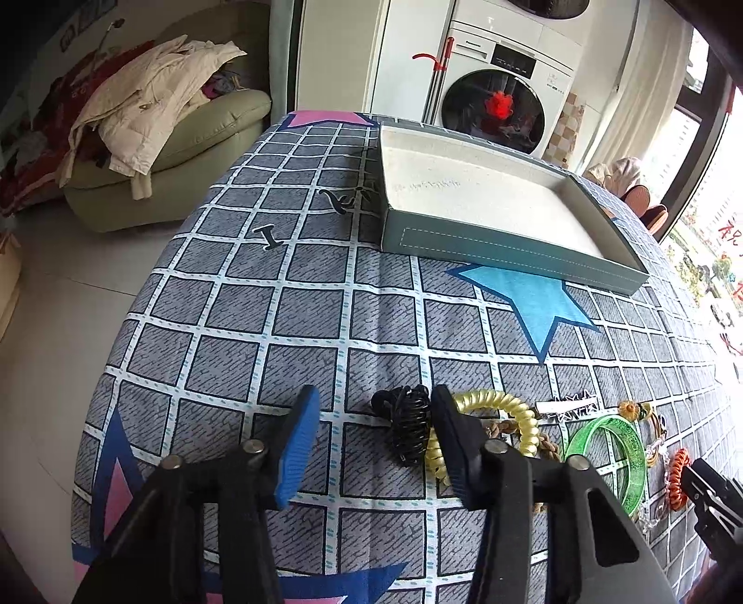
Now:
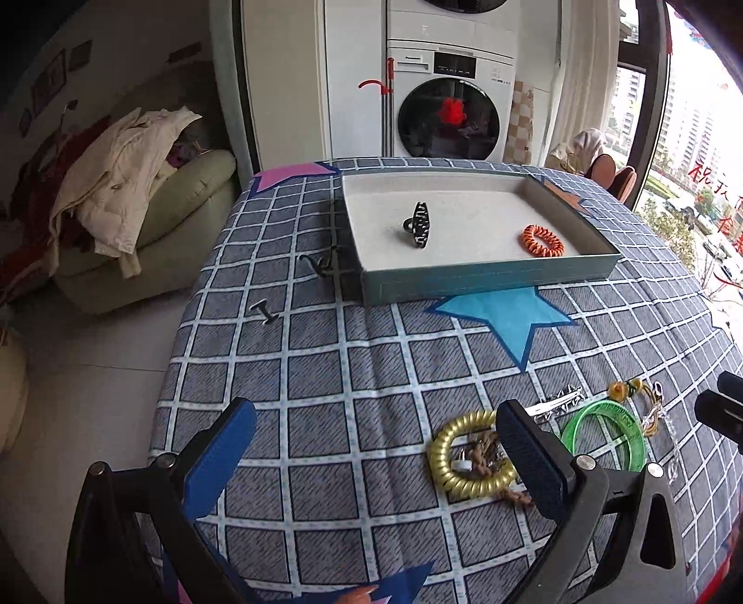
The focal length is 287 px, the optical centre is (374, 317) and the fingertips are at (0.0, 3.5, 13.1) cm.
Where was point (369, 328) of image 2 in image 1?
[382, 275]
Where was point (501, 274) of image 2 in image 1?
[533, 255]
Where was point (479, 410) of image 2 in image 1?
[491, 392]
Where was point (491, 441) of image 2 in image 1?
[499, 431]
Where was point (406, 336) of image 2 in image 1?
[422, 293]
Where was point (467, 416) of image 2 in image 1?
[477, 396]
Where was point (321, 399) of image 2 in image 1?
[310, 341]
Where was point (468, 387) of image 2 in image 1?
[482, 364]
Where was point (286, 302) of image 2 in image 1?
[295, 231]
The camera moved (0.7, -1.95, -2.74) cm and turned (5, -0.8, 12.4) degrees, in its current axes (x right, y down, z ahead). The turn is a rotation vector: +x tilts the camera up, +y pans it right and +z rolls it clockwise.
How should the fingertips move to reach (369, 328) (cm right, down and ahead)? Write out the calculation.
Match in image 1: (382, 275)
Lens distortion: small
Corrected for the turn = (382, 275) rotated by (-5, 0.8, -12.4) degrees = (379, 299)
Shift in y = 299 - 328 = -29 px
Pixels from centre = 299 - 317 = -18 px
Depth = (focal length × move down - pixels from centre × move ahead) / shift = (287 × (-1.95) - (-18) × (-2.74)) / (-29) = (-559.65 - 49.32) / (-29) = -608.97 / (-29) = 21.0 cm
Right of the camera = (x - centre x) × depth / focal length = (369 - 374) × 21.0 / 287 = -0.4 cm
Down from the camera = (y - centre y) × depth / focal length = (328 - 317) × 21.0 / 287 = 0.8 cm
Offset = (right, down, depth) - fingertips = (-0.4, 0.8, 21.0) - (0.0, 3.5, 13.1) = (-0.4, -2.7, 7.9) cm
Is that point where the fingertips would close? no
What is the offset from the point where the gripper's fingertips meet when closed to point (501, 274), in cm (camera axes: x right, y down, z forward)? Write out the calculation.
Match in image 1: (533, 255)
Lens distortion: too large to triangulate
Estimated depth ≈ 21.7 cm
Right of the camera ≈ 10.4 cm
Down from the camera ≈ -3.6 cm
Offset = (right, down, depth) - fingertips = (10.4, -3.6, 21.7) - (0.0, 3.5, 13.1) = (10.4, -7.1, 8.6) cm
Is that point where the fingertips would close? no
